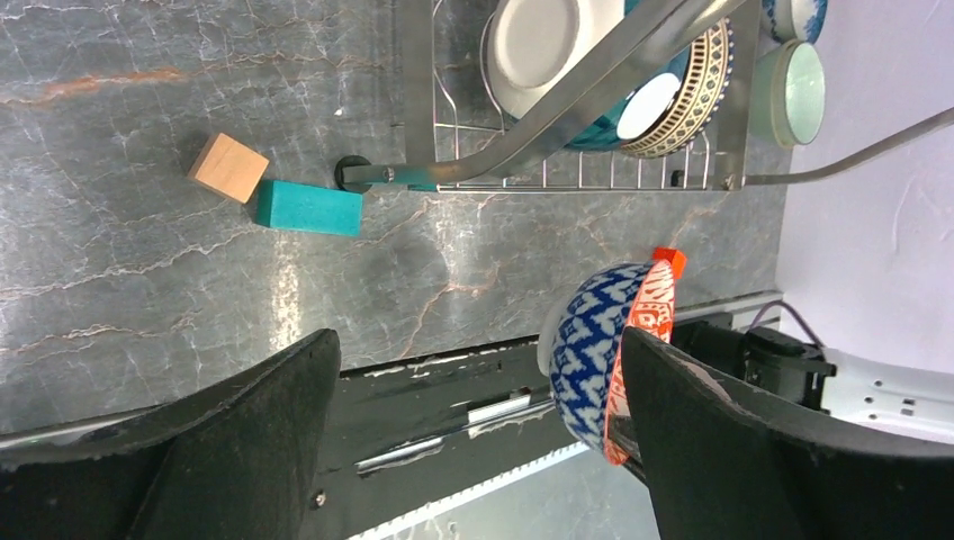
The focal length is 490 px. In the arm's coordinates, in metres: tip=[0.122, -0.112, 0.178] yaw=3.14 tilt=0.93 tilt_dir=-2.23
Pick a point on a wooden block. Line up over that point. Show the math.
Wooden block: pixel (230, 165)
Going straight down, the gripper lands at: (289, 261)
Error right in the picture: about -0.032 m
Error up in the picture: about 0.054 m
Picture right, in the arm's axes = (cos(yaw), sin(yaw)) = (cos(3.14), sin(3.14)) = (-1.000, 0.002)
Picture up, in the arm's axes = (-sin(yaw), cos(yaw)) = (-0.002, -1.000)
Move = error right * picture right + error up * picture up = -0.032 * (-1.000, 0.002) + 0.054 * (-0.002, -1.000) = (0.032, -0.054) m
New position = tip + move = (0.122, -0.112) + (0.032, -0.054) = (0.154, -0.166) m
Length of the move = sqrt(0.032^2 + (-0.054)^2) = 0.063 m
Already lined up (within 0.02 m)? 0.063 >= 0.02, so no
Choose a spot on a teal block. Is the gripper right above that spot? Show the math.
Teal block: pixel (299, 207)
Going straight down, the gripper lands at: (289, 261)
Error right in the picture: about 0.000 m
Error up in the picture: about 0.032 m
Picture right, in the arm's axes = (cos(yaw), sin(yaw)) = (cos(3.14), sin(3.14)) = (-1.000, 0.002)
Picture up, in the arm's axes = (-sin(yaw), cos(yaw)) = (-0.002, -1.000)
Move = error right * picture right + error up * picture up = 0.000 * (-1.000, 0.002) + 0.032 * (-0.002, -1.000) = (0.000, -0.032) m
New position = tip + move = (0.122, -0.112) + (0.000, -0.032) = (0.122, -0.144) m
Length of the move = sqrt(0.000^2 + (-0.032)^2) = 0.032 m
Lined up (within 0.02 m)? 0.032 >= 0.02, so no
